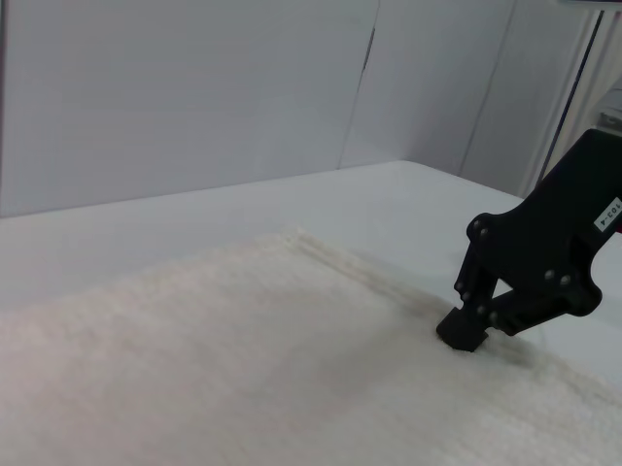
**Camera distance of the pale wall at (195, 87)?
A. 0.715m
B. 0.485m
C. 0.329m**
B.

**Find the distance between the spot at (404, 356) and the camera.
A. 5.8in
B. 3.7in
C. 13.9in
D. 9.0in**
C.

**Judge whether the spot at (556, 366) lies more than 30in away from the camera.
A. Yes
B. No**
B.

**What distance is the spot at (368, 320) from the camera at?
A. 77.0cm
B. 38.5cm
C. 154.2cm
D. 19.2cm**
B.

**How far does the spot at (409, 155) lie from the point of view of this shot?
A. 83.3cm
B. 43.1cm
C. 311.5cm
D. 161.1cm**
A.

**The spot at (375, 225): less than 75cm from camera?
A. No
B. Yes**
B.

